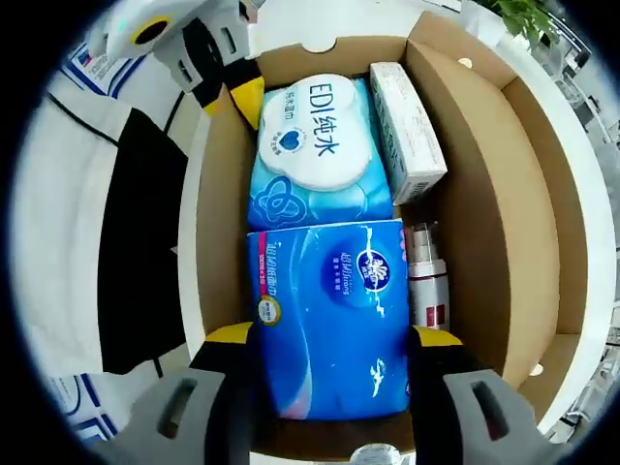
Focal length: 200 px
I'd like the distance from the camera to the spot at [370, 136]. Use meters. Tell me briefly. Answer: 0.126 meters from the camera.
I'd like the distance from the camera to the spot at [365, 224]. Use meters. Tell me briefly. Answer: 0.113 meters from the camera.
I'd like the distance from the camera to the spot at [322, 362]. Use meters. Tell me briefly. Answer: 0.101 meters from the camera.
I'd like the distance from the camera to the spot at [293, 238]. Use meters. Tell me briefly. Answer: 0.115 meters from the camera.
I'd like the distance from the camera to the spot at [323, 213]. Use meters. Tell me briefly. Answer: 0.126 meters from the camera.
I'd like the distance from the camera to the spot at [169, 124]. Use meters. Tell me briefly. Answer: 1.181 meters from the camera.
